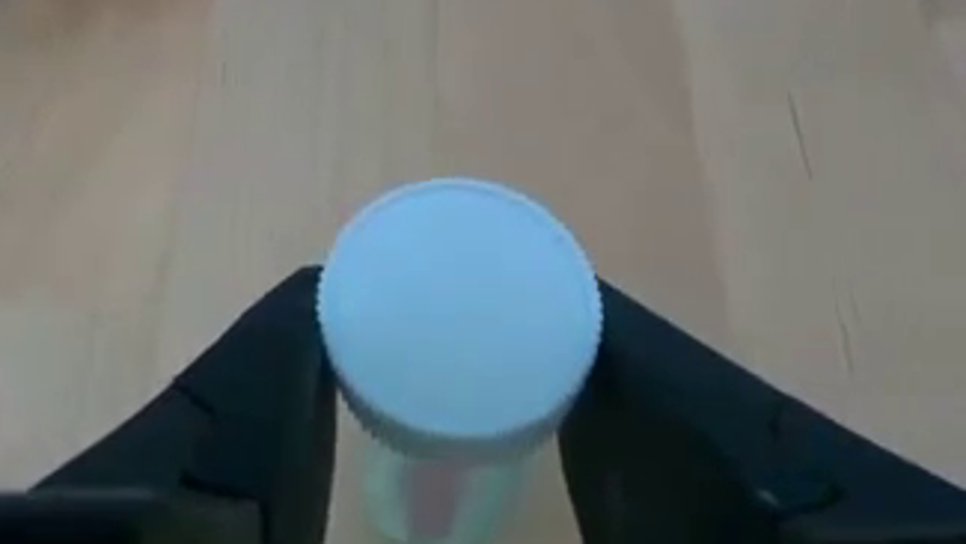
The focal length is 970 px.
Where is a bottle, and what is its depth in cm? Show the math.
Location: (462, 307)
Opposite edges: (343, 394), (599, 328)
Span in the image = √((599 - 343)² + (394 - 328)²) = 264 px
Physical span ≈ 2.4 cm
Depth = focal length · physical span / span in the image = 970 · 2.4 / 264 = 8.8 cm
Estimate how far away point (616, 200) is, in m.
0.17
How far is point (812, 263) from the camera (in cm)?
15.9
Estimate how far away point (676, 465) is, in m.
0.07
